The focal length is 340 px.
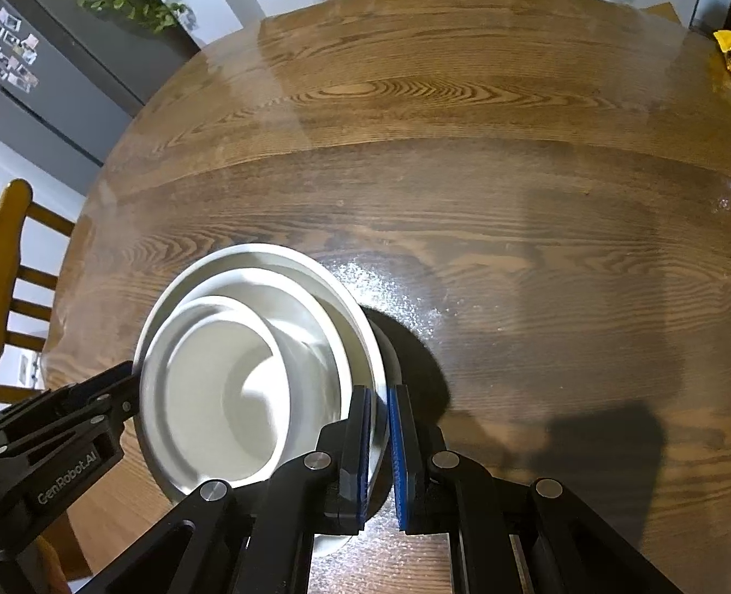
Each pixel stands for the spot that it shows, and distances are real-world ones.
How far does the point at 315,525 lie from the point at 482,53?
1.149 feet

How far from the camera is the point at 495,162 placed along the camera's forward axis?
0.204m

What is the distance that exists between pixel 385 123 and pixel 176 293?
19.4 centimetres

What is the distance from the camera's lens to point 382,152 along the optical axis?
9.04 inches

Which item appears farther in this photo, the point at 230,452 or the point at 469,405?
the point at 469,405

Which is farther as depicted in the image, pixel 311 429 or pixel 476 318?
pixel 476 318

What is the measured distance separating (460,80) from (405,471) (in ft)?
0.937

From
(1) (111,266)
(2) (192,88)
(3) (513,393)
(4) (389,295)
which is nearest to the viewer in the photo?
(3) (513,393)

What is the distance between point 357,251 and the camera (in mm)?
212

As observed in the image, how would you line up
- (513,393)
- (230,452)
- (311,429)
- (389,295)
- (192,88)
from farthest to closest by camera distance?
(192,88), (389,295), (513,393), (230,452), (311,429)

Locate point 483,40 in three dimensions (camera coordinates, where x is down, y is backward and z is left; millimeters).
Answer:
(-253, -244, -112)

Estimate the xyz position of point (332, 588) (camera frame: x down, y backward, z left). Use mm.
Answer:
(183, -153, 23)

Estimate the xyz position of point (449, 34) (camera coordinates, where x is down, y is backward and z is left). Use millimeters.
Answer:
(-268, -258, -82)

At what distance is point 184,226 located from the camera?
26.8 centimetres

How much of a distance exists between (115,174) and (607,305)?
565 mm

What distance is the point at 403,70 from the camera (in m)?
0.254

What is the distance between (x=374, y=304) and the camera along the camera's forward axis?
0.199m

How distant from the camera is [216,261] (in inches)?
5.75

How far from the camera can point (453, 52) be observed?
248 millimetres

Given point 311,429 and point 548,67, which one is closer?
point 311,429

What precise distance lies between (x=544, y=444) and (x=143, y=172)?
1.538 ft

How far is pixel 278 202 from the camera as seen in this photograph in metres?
0.242

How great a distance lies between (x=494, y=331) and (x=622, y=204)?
13.0 centimetres
